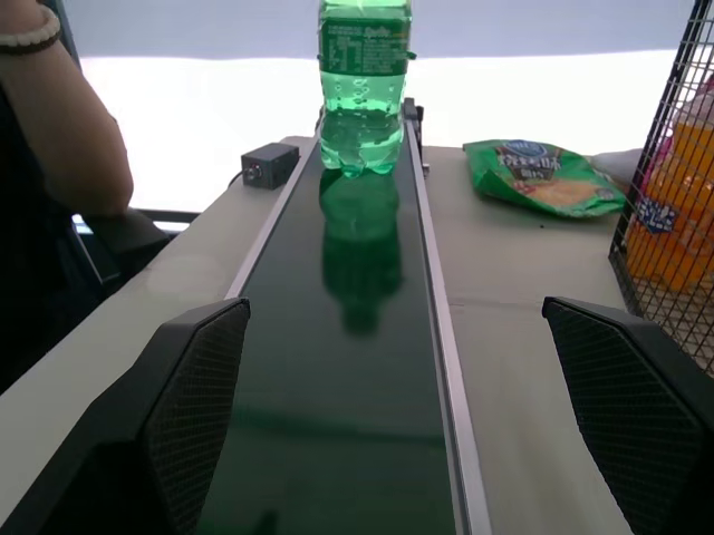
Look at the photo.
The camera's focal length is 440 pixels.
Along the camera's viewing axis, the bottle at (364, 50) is 26.1 cm out.
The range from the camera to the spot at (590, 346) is 8.3 cm.
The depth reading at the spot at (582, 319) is 8.6 cm.
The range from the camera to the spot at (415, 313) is 18.4 cm.
